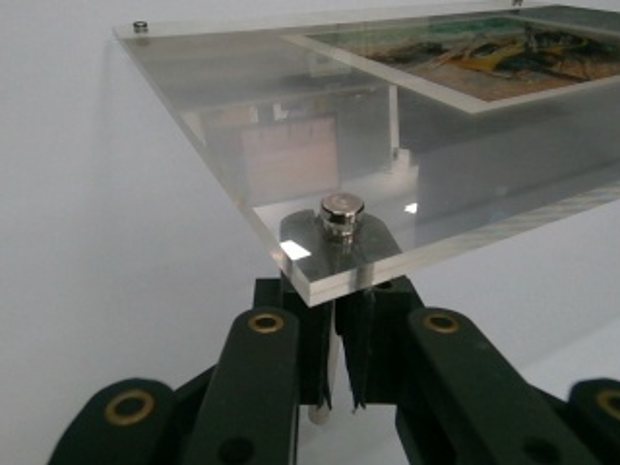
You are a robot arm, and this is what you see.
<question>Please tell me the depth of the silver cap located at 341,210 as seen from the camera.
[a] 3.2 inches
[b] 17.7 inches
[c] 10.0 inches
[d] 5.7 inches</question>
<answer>a</answer>
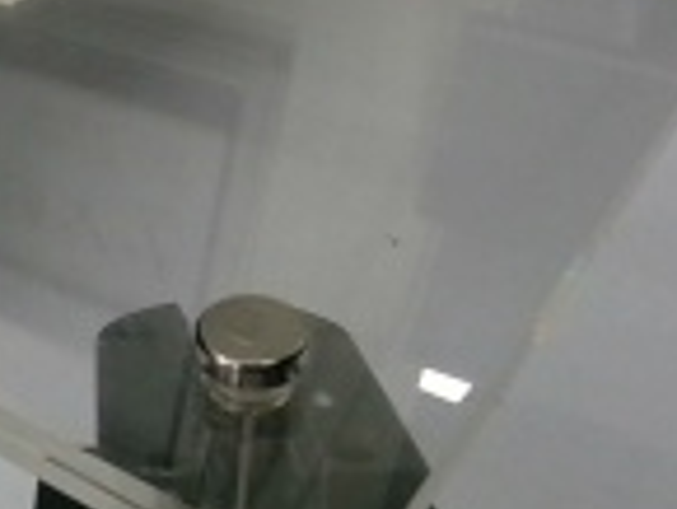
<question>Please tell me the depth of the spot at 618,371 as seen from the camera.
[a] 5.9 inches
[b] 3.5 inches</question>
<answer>a</answer>
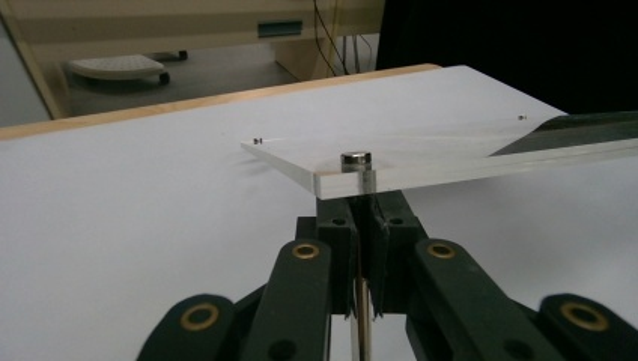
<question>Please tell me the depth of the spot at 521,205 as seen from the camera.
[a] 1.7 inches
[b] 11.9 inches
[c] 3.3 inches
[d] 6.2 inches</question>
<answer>b</answer>
